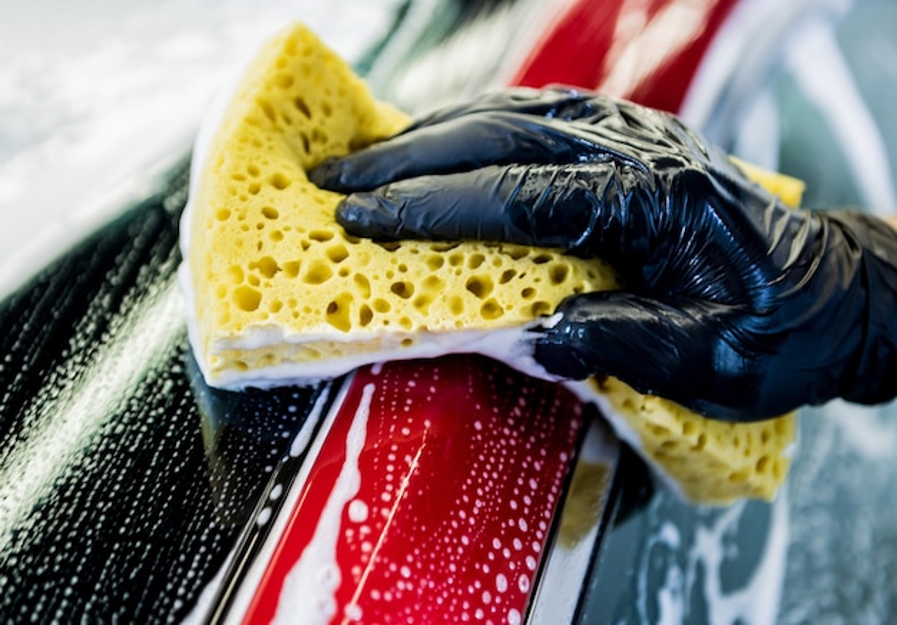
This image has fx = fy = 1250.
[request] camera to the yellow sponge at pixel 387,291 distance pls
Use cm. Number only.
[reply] 34.3
